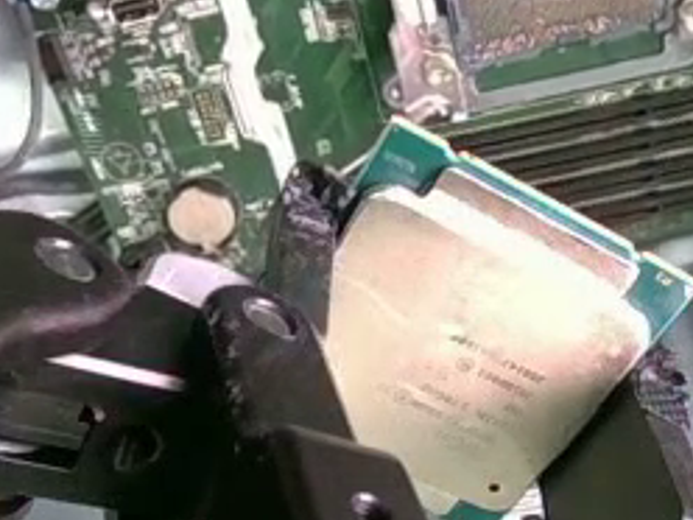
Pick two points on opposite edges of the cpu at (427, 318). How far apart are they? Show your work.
Physical size: about 4.0 cm
Edges: (331, 265), (594, 412)
Apparent size = sqrt((594 - 331)^2 + (412 - 265)^2) = 301 px
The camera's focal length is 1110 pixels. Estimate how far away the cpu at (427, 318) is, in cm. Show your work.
Distance = focal length * physical size / apparent size = 1110 * 4.0 / 301 = 14.8 cm
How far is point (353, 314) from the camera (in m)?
0.145
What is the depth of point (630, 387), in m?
0.145
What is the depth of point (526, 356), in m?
0.145
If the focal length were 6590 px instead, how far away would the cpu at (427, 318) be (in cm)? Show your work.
Distance = focal length * physical size / apparent size = 6590 * 4.0 / 301 = 87.6 cm
